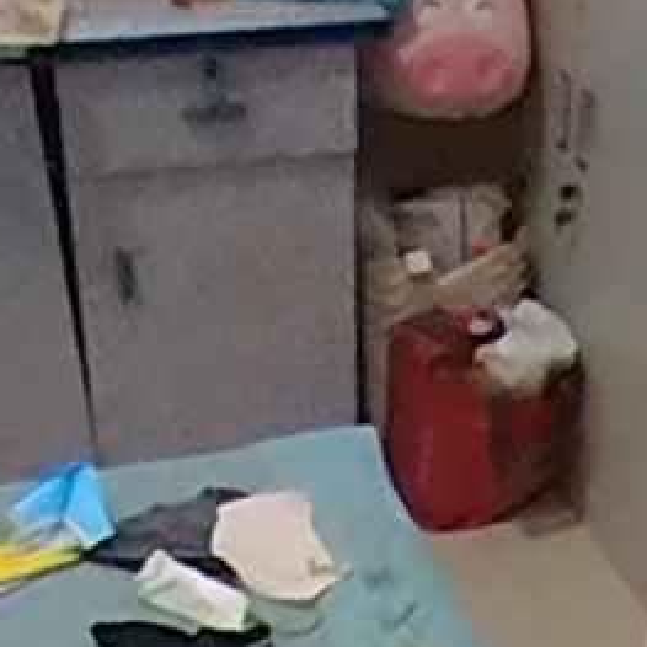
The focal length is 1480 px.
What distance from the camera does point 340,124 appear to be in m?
1.946

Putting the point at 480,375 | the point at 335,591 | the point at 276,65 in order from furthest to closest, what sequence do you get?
the point at 480,375 → the point at 276,65 → the point at 335,591

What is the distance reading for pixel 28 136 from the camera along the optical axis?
1.916 meters

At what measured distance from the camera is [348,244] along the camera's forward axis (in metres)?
2.046

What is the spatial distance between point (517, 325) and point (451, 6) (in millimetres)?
442

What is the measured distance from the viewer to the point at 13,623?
1.174 m

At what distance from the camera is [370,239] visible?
6.786 ft

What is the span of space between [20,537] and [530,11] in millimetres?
1096

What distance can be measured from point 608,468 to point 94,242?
0.752 metres

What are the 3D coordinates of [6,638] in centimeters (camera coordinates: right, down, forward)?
(-24.3, 24.2, 115.2)

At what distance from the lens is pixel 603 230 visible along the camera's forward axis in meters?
2.075

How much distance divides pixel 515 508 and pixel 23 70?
0.830 meters

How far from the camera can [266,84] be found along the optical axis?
1.840m

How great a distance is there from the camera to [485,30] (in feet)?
6.503

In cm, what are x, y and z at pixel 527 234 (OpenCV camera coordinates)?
(29.1, -12.7, 211.0)

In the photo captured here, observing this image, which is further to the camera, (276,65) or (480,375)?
(480,375)

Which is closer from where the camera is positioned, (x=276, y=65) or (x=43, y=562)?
(x=43, y=562)

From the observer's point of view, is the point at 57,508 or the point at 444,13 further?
the point at 444,13

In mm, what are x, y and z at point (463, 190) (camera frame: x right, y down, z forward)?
(197, -186, 2084)

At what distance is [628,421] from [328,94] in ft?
1.998

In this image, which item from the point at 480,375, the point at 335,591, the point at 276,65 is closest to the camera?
the point at 335,591

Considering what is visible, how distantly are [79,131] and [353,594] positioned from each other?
0.877m

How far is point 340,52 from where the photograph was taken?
6.100ft
